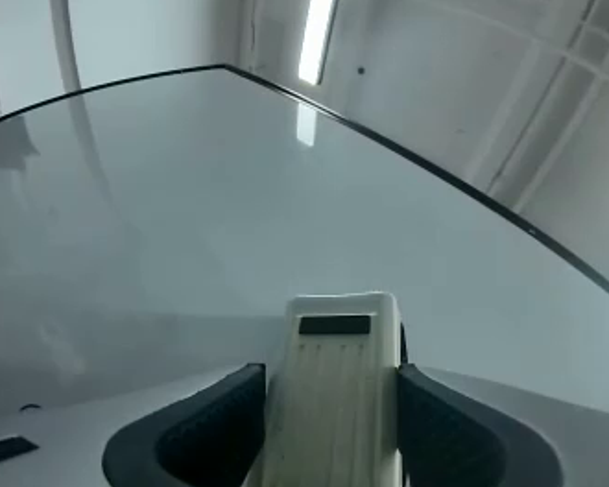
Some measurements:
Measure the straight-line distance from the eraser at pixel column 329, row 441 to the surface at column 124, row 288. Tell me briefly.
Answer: roughly 148 millimetres
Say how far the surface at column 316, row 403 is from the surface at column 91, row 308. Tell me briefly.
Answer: 145 millimetres or so.
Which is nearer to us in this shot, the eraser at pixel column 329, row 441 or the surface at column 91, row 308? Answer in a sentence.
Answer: The eraser at pixel column 329, row 441 is closest.
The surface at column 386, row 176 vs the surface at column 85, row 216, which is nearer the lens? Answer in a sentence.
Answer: It looks like the surface at column 85, row 216 is nearer.
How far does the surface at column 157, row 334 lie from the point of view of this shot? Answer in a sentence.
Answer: It's about 149 millimetres away.
